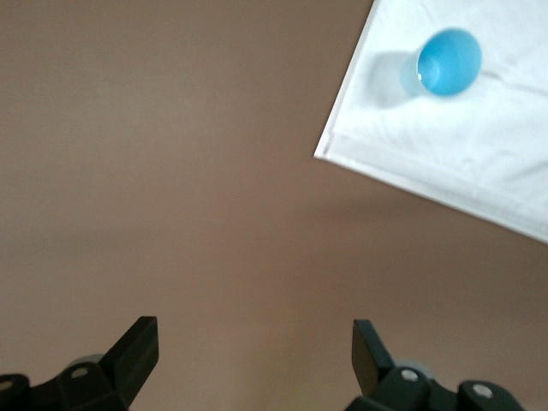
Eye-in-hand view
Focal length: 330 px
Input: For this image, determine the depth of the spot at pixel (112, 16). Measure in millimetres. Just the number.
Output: 452
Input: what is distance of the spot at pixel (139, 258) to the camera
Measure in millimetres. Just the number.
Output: 539
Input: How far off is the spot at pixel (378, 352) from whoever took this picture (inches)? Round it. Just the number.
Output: 5
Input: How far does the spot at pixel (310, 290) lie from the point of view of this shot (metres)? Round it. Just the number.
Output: 0.55
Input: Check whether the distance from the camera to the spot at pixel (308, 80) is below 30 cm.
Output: no
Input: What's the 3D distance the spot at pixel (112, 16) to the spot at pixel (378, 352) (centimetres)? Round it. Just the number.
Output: 53
